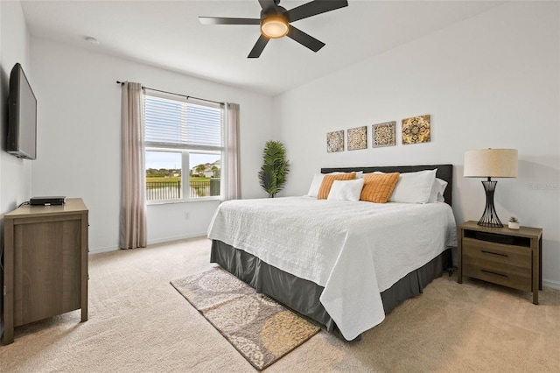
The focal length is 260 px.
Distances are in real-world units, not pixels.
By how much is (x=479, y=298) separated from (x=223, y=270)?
250cm

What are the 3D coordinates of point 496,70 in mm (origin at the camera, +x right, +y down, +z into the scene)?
(2303, -1233, 2736)

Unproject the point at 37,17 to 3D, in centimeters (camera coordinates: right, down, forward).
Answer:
(-266, -185, 282)

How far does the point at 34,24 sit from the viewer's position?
117 inches

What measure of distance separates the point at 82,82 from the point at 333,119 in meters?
3.76

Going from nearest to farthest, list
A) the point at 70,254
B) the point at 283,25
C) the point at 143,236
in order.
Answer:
the point at 70,254 < the point at 283,25 < the point at 143,236

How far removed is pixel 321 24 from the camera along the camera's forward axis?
2.94 m

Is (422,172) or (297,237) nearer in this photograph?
(297,237)

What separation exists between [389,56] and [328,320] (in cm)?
353

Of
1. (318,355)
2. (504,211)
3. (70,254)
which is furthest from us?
(504,211)

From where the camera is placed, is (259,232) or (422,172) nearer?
(259,232)

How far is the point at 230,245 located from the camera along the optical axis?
2.85m

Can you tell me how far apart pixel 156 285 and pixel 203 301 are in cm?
67

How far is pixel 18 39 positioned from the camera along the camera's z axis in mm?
2457

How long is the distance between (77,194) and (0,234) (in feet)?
6.51

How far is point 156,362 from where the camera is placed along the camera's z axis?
1.49 metres

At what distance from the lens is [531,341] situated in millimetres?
1668

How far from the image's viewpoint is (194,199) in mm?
4664

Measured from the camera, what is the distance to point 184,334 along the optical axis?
1.77m

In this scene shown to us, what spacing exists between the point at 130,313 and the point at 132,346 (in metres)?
0.48

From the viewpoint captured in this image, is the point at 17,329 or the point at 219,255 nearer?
the point at 17,329

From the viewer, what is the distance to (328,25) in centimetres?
296

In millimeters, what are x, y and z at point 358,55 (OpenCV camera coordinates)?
(1141, -1906, 3750)
